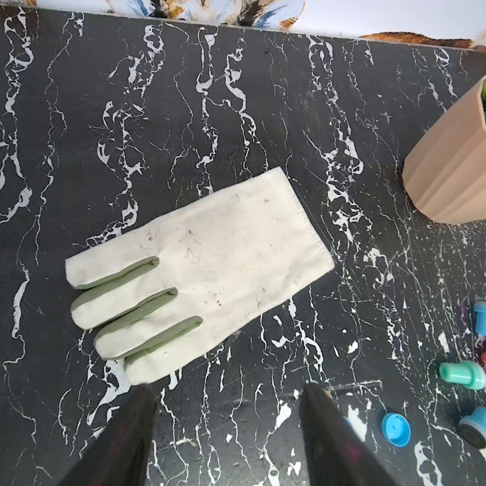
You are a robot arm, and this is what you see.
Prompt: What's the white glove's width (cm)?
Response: 13.4 centimetres

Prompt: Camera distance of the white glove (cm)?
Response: 28.8 centimetres

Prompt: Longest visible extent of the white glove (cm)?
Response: 24.7 centimetres

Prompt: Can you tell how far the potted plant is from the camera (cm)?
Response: 28.6 centimetres

